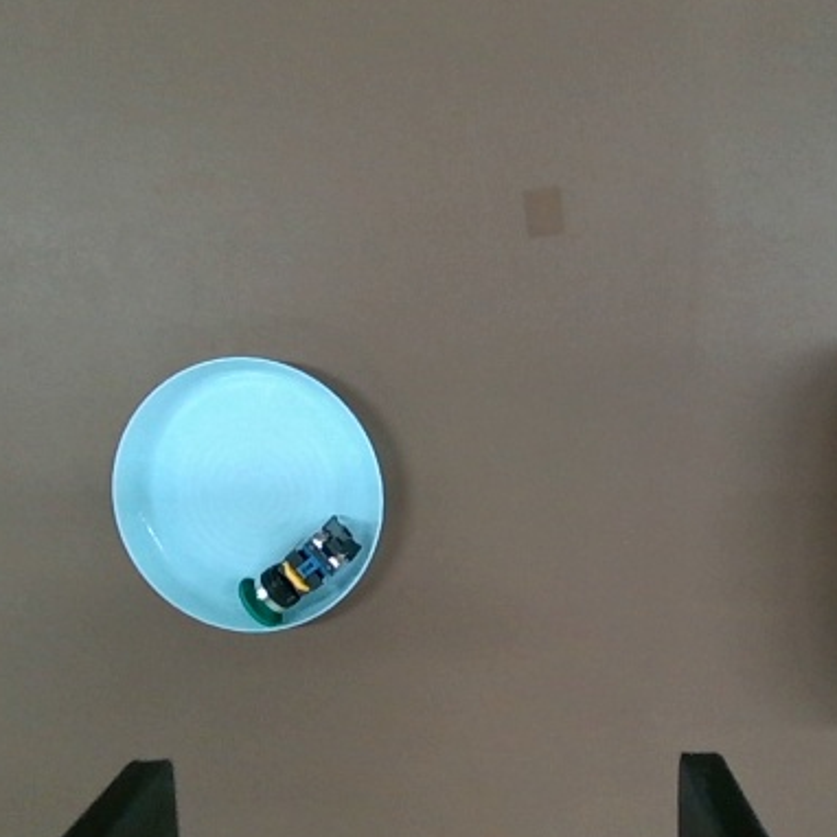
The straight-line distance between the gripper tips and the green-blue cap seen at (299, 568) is 39.2 centimetres.
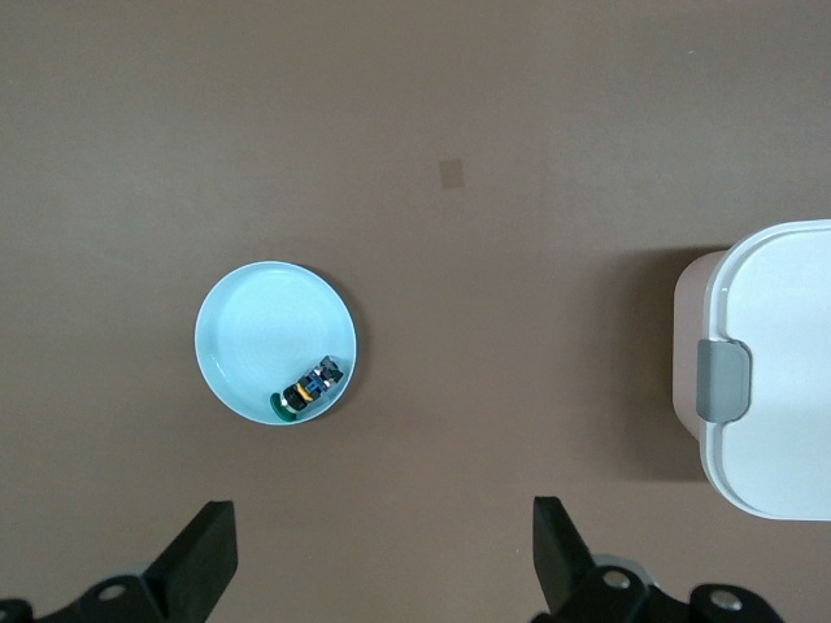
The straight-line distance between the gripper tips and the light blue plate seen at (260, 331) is 44.9 centimetres.
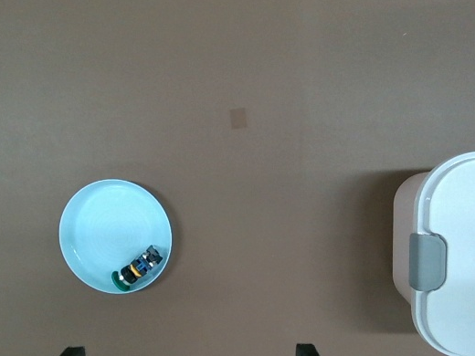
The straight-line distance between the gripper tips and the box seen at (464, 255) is 35.4 centimetres.
